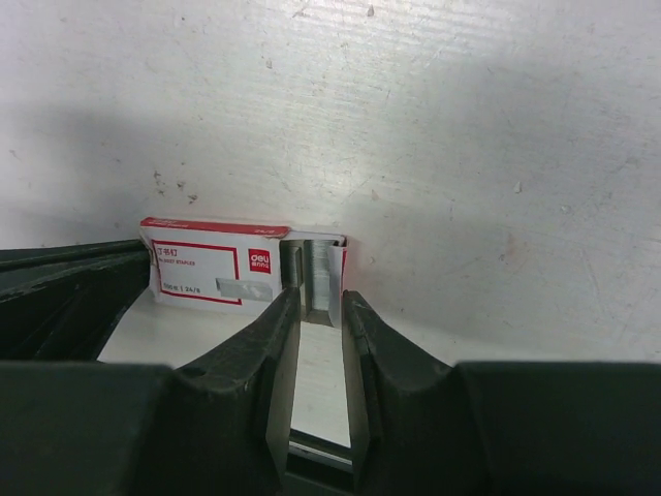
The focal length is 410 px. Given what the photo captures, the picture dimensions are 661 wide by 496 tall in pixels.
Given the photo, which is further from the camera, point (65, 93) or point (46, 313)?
point (65, 93)

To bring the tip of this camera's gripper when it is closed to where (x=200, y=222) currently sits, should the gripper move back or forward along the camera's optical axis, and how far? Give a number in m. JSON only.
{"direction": "forward", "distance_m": 0.027}

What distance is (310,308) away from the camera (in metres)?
0.175

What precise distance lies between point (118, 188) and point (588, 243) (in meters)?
0.194

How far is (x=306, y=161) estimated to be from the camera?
0.515ft

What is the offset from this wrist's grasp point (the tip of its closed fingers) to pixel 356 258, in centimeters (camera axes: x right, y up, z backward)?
(1.4, 1.4, -1.7)

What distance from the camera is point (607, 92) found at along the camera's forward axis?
0.124 m

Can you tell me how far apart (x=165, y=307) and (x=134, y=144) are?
81 millimetres

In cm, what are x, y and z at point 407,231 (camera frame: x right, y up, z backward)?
(3.0, 0.6, -15.7)

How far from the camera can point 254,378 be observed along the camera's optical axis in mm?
67

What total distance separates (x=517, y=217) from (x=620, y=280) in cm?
4.3

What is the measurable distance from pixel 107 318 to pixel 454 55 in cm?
17.0

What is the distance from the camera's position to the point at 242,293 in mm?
176

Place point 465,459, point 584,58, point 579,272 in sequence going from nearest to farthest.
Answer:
1. point 465,459
2. point 584,58
3. point 579,272

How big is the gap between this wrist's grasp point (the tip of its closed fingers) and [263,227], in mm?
41

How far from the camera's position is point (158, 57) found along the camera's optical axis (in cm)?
15.6

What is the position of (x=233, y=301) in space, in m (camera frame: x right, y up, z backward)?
(-0.042, -0.024, -0.179)

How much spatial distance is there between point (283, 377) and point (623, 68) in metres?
0.132

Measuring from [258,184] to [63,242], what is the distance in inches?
4.58

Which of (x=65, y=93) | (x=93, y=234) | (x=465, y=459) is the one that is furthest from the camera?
(x=93, y=234)

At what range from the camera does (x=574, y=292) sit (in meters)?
0.149

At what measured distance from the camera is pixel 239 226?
0.562 feet

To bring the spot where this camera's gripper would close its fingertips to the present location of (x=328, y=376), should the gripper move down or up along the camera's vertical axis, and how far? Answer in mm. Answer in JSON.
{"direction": "down", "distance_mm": 43}

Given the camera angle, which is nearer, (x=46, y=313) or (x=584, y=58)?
(x=584, y=58)

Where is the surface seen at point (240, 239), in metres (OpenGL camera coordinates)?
(-0.036, 0.003, -0.165)

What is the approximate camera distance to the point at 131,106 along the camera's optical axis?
0.549 feet
